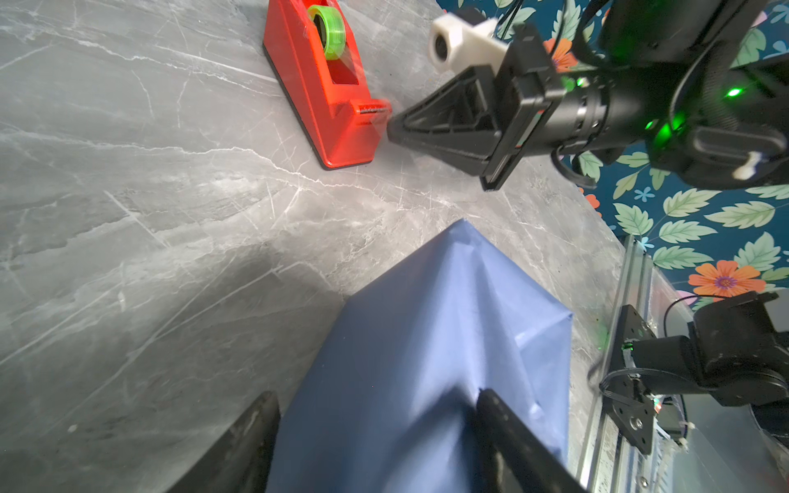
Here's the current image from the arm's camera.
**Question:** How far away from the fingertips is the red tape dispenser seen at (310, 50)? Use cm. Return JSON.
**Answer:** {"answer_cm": 26.0}

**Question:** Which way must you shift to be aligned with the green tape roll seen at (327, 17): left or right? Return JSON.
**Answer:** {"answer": "left"}

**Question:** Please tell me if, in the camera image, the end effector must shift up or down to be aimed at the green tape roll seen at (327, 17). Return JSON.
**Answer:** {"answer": "up"}

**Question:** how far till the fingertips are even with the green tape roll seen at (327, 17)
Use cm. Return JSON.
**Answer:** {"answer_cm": 23.5}

